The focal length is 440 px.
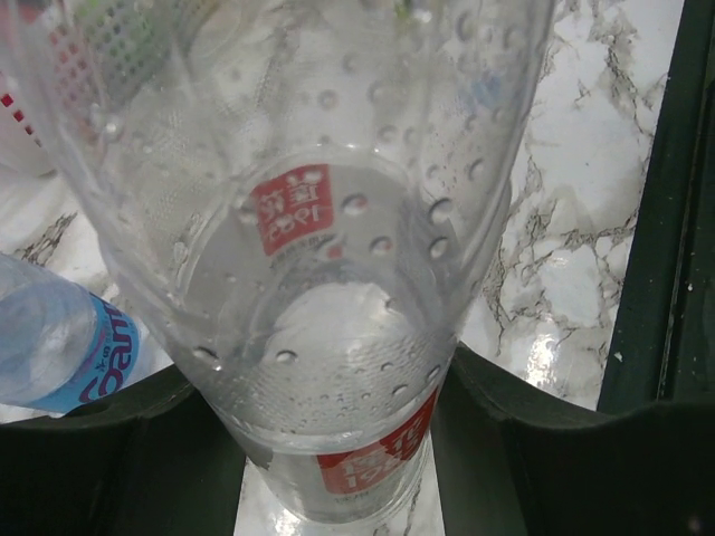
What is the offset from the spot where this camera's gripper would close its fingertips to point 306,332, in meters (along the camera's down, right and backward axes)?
(-0.011, 0.000, 0.095)

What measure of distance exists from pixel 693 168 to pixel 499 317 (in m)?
0.201

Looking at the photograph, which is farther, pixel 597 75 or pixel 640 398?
pixel 597 75

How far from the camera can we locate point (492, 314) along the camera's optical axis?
0.903ft

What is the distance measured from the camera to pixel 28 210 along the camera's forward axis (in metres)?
0.327

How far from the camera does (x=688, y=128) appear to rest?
1.115 ft

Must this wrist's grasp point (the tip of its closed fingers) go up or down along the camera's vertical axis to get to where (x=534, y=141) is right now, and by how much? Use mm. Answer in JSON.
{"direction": "up", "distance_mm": 121}

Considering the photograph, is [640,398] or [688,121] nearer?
[640,398]

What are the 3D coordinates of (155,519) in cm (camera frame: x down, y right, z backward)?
(4.2, -3.5, -7.3)

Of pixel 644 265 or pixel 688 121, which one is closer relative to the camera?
pixel 644 265

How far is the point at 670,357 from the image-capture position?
0.263 meters

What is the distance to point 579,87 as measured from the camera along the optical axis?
358 mm

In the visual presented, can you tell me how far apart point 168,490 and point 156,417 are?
0.014 metres

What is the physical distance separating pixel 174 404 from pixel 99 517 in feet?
0.071

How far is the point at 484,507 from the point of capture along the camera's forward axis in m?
0.076

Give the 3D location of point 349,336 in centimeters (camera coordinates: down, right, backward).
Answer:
(0.8, -0.1, -5.5)

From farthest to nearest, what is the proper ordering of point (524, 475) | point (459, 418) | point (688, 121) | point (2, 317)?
point (688, 121), point (2, 317), point (459, 418), point (524, 475)

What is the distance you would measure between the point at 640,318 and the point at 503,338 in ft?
0.297

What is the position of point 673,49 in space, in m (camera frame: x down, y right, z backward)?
(-0.193, 0.269, -0.373)

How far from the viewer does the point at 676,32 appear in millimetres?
382

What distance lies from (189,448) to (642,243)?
314 millimetres

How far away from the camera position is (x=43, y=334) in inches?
7.42

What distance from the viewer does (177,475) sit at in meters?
0.079

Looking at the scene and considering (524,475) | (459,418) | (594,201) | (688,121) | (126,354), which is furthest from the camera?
(688,121)

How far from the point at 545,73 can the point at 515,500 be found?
0.390 m

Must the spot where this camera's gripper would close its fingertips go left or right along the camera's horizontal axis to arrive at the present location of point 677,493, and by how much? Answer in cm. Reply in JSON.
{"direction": "right", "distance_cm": 3.1}

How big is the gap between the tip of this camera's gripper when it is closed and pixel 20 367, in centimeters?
14.5
